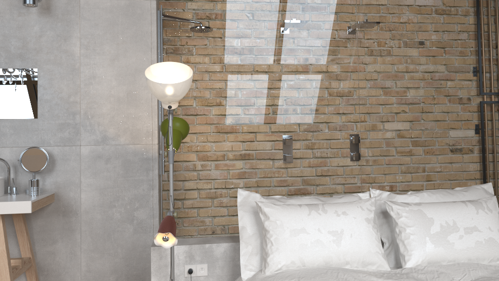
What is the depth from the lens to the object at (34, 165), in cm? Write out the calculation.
Opposite edges: (39, 147), (27, 194)
Real size parallel to the image plane ≈ 35.5 cm
Size in the image = √((39 − 27)² + (194 − 147)²) = 49 px
Focal length ≈ 480 px
Distance = focal length × real size ÷ size in the image = 480 × 35.5 ÷ 49 = 347.8 cm
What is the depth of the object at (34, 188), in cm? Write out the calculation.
Opposite edges: (34, 178), (34, 196)
Real size parallel to the image plane ≈ 12.0 cm
Size in the image = 196 − 178 = 18 px
Distance = focal length × real size ÷ size in the image = 480 × 12.0 ÷ 18 = 320.0 cm
